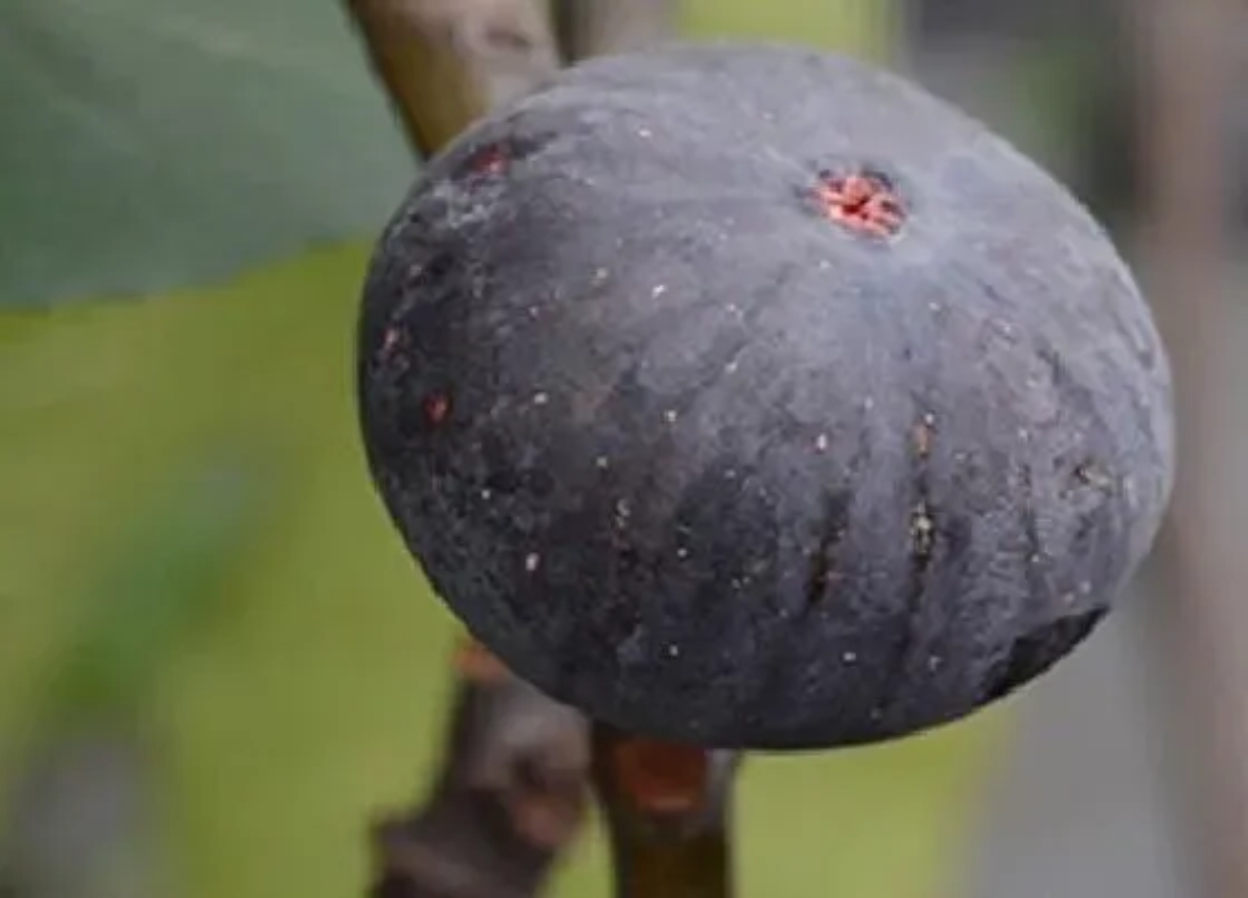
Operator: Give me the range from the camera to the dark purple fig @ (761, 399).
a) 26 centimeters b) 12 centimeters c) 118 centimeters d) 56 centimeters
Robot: a
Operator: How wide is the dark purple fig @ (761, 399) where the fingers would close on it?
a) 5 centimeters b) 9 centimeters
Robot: a
